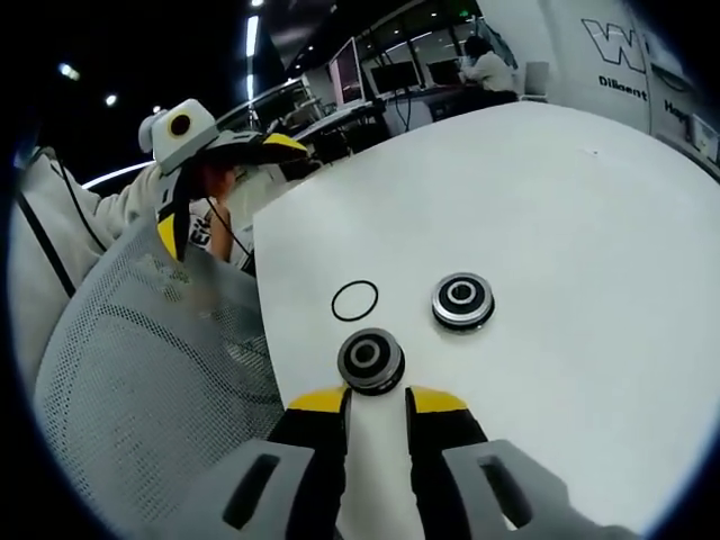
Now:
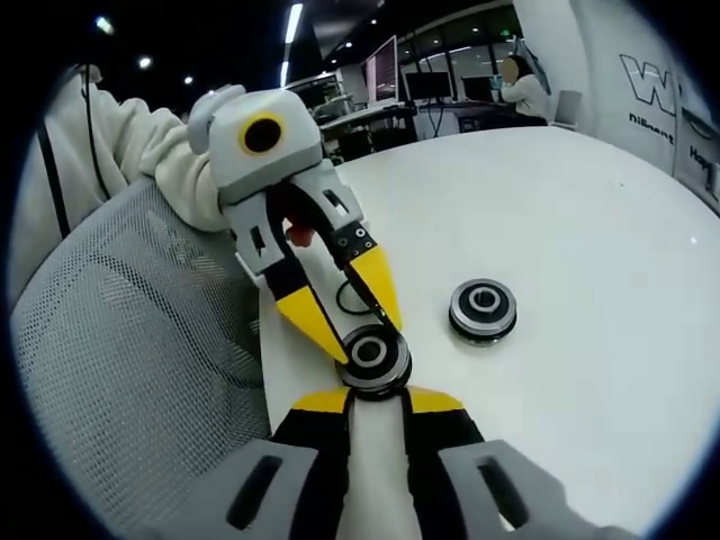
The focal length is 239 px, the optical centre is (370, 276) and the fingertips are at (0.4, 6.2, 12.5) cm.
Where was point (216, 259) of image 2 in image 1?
[216, 287]
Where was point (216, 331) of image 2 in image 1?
[227, 357]
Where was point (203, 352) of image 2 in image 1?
[218, 378]
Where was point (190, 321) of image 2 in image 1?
[201, 352]
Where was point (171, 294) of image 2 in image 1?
[180, 330]
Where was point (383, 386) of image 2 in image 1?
[379, 383]
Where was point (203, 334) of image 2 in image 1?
[215, 362]
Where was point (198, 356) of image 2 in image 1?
[214, 382]
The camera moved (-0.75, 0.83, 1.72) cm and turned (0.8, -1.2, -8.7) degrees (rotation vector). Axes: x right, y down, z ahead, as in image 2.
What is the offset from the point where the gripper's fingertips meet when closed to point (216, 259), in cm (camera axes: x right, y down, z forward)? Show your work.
Match in image 1: (216, 287)
Lens distortion: too large to triangulate
Depth: about 22.3 cm
Right of the camera: about -16.9 cm
Down from the camera: about -1.9 cm
Offset = (right, down, depth) - fingertips = (-16.9, -1.9, 22.3) - (0.4, 6.2, 12.5) = (-17.3, -8.1, 9.8) cm
Would closing now pinch that exact spot? no
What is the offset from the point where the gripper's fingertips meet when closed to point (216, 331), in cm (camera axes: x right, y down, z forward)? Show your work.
Match in image 1: (227, 357)
Lens distortion: too large to triangulate
Depth: about 17.3 cm
Right of the camera: about -13.4 cm
Down from the camera: about 4.8 cm
Offset = (right, down, depth) - fingertips = (-13.4, 4.8, 17.3) - (0.4, 6.2, 12.5) = (-13.8, -1.4, 4.8) cm
Would closing now pinch that exact spot? no
